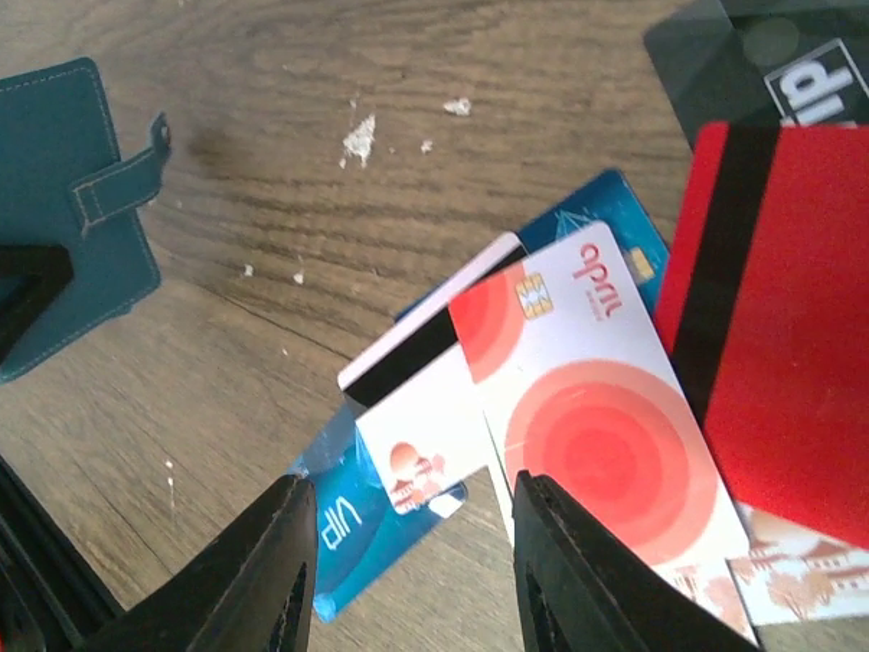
Query: To center the red card at pixel 761,319 on the gripper's axis, what sideways and vertical motion is required? Answer in a sentence.
Result: Adjust 79 mm to the right and 15 mm up.
Query: Please say whether the card holder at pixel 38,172 lies to the right of the robot's hand.
Result: no
Query: How far laterally do the gripper fingers have to travel to be aligned with the red circle at pixel 601,427? Answer in a sentence.
Result: It comes to 49 mm to the right.
Query: What's the approach distance from the fingertips to the red card at pixel 761,319? Tell me briefly.
Result: Still 43 mm.
